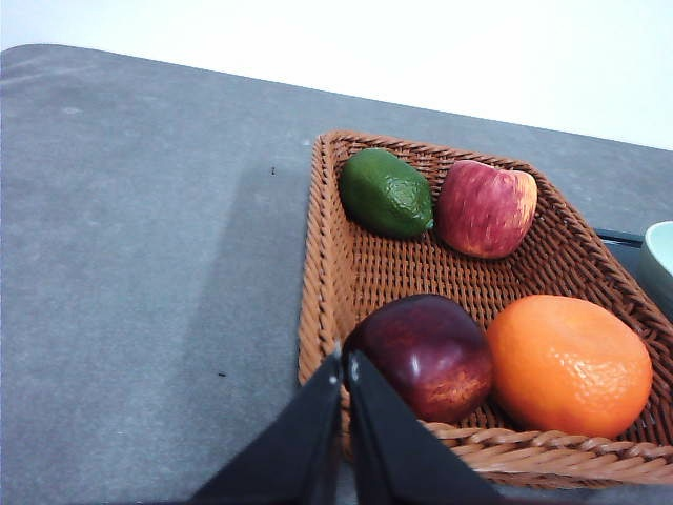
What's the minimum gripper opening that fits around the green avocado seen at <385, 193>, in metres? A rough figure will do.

About 0.06 m

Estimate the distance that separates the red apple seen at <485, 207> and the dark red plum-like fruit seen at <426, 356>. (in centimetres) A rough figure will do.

About 16 cm

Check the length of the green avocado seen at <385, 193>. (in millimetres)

About 81 mm

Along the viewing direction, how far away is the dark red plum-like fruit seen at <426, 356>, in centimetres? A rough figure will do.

About 20 cm

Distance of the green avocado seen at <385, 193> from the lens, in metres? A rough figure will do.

About 0.35 m

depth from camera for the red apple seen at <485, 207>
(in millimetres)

About 334 mm

